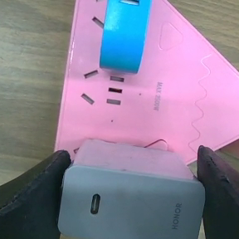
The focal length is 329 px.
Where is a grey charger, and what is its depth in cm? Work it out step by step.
Location: (131, 204)
Edges: (62, 185), (204, 205)
Size in the image = sqrt((204 - 62)^2 + (205 - 185)^2) = 143 px
Real size: about 5.3 cm
Distance = focal length * real size / size in the image = 329 * 5.3 / 143 = 12.2 cm
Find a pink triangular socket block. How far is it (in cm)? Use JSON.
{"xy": [160, 96], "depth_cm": 18.0}
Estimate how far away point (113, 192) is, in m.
0.118
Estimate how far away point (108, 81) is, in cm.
17.7
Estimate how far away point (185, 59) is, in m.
0.179
